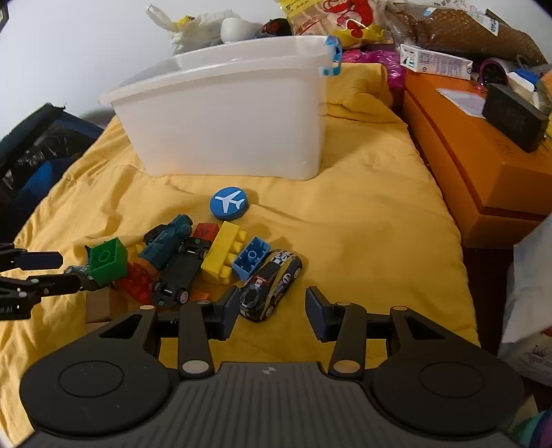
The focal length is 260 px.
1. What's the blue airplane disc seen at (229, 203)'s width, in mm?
40mm
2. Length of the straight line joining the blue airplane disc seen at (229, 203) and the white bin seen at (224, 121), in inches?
3.3in
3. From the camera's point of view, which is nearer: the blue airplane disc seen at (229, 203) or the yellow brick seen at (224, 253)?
the yellow brick
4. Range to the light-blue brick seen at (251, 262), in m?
0.198m
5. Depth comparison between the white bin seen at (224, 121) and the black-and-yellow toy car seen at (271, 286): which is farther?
the white bin
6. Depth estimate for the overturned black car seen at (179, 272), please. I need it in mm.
185mm
